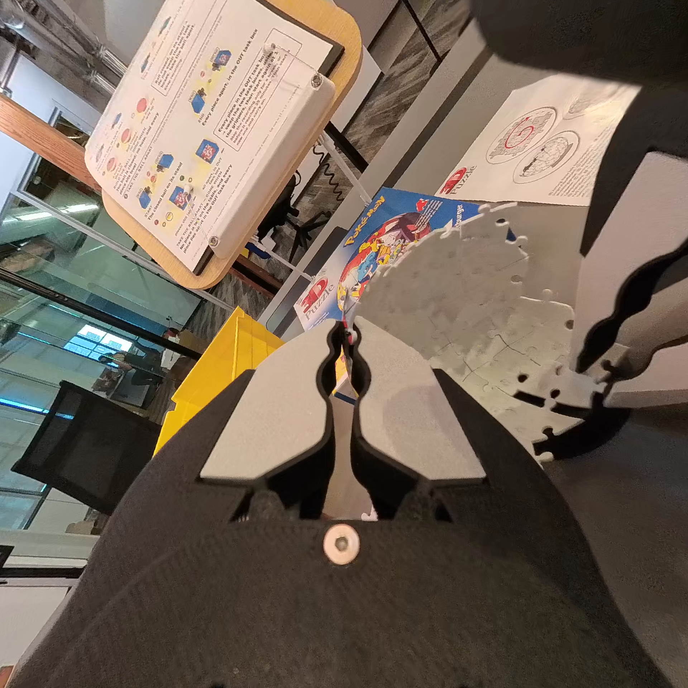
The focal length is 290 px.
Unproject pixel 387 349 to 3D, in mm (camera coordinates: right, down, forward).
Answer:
(16, 2, 103)

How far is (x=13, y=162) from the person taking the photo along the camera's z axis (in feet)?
8.993

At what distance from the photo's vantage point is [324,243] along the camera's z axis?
599 millimetres

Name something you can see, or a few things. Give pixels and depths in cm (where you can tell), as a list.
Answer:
- instruction board (223, 130): 33.5 cm
- yellow bin (230, 372)
- half-built puzzle ball (469, 297): 17.9 cm
- blue puzzle box (376, 238): 31.4 cm
- black round stand (584, 443): 14.5 cm

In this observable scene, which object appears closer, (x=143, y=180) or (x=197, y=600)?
(x=197, y=600)

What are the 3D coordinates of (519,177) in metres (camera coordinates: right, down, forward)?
(0.164, -0.156, 0.271)

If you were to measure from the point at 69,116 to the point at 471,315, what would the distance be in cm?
438.4

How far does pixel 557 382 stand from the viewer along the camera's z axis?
0.155 m

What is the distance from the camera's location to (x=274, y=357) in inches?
3.93

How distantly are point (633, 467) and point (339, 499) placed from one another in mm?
200

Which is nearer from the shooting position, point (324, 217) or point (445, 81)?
point (445, 81)

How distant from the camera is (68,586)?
3.606m

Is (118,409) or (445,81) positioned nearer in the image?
(445,81)

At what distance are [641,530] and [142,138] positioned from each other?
572 mm

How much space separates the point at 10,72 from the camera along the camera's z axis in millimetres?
2483

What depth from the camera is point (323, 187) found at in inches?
146.22

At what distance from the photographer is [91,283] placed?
4.574 m

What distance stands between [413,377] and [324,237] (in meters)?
0.572
